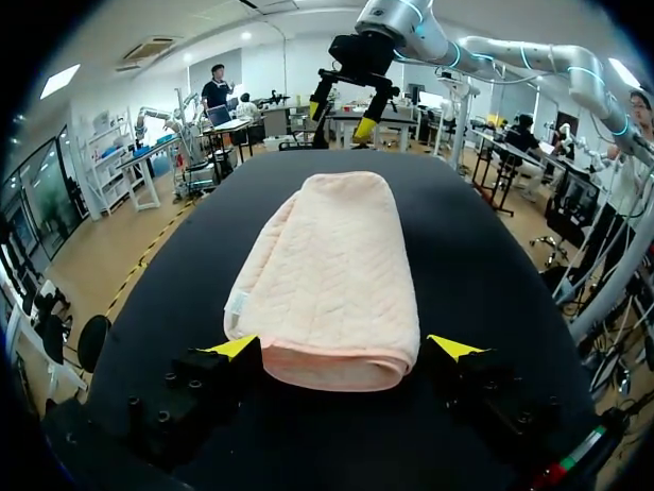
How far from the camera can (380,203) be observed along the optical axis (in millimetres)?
329

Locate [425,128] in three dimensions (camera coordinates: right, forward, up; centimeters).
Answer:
(157.7, 308.1, 195.1)

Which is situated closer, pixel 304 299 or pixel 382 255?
pixel 304 299

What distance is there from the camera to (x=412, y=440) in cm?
12.3

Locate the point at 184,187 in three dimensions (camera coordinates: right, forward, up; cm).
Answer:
(-166.2, 217.2, 68.0)

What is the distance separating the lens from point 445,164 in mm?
635

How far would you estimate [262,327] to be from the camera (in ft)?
0.58

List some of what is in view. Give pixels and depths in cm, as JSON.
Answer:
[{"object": "towel", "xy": [329, 278], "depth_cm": 22.4}]

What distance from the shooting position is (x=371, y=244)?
0.26 metres

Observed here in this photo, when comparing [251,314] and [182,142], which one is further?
[182,142]

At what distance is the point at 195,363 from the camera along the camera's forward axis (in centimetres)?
6.3

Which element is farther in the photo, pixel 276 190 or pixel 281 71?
pixel 281 71

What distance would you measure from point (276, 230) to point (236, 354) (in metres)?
0.26

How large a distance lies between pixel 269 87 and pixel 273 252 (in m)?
4.52

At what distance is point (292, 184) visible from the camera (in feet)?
1.62

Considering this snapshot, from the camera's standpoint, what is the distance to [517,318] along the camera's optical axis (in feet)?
0.66

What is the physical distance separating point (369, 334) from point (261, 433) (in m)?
0.13

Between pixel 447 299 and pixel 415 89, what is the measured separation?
418.7 centimetres
